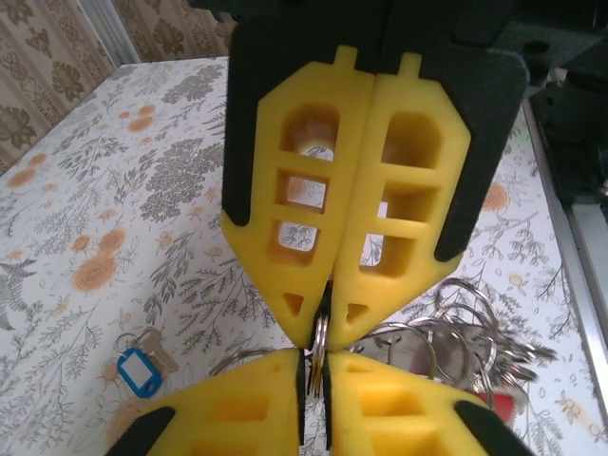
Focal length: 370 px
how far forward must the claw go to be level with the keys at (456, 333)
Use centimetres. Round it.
13 cm

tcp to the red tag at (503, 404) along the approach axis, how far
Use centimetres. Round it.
9 cm

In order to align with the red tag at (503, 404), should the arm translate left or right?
right

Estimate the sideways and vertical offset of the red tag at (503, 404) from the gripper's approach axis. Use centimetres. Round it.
right 12 cm and down 13 cm

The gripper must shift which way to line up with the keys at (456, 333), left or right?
right

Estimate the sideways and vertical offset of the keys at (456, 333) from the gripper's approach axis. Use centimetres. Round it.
right 10 cm and down 11 cm

